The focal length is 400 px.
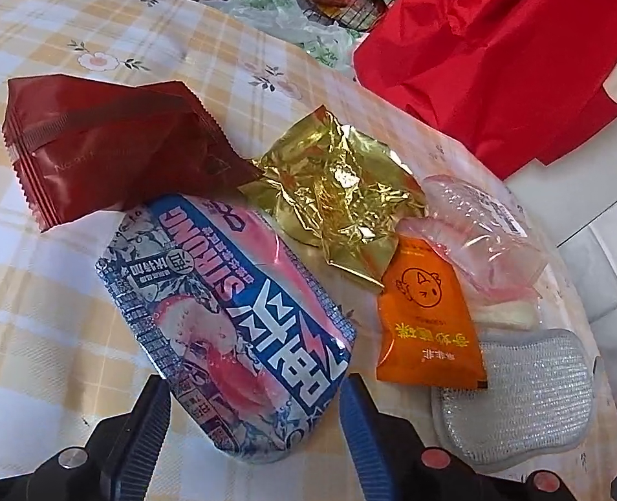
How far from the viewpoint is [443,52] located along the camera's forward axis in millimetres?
519

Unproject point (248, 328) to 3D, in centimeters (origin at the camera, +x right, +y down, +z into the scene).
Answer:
(-2.4, 3.0, 15.3)

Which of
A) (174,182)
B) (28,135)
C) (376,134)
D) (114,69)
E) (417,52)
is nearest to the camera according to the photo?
(28,135)

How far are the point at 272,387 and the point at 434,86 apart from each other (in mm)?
527

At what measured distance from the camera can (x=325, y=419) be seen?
0.177 metres

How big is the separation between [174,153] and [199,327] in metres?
0.083

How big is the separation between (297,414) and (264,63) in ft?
1.122

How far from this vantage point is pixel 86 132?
0.128 m

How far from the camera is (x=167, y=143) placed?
0.167 m

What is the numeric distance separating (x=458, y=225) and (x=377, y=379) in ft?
0.432

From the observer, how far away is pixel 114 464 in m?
0.062

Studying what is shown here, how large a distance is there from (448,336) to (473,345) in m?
0.021

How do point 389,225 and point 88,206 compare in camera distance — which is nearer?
point 88,206

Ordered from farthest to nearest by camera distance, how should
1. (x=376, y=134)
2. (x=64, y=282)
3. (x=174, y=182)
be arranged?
(x=376, y=134) → (x=174, y=182) → (x=64, y=282)

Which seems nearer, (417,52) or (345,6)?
(417,52)

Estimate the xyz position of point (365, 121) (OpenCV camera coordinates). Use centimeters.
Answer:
(6.4, -14.1, 41.8)

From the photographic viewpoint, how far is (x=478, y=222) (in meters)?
0.268

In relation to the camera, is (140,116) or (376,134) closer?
(140,116)

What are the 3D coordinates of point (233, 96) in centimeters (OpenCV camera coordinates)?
(-5.6, -12.2, 29.4)

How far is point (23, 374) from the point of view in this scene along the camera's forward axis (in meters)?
0.110

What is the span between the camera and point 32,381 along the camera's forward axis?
11.1 centimetres

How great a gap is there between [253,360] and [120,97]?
12.1 centimetres

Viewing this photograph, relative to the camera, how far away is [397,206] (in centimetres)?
28.3
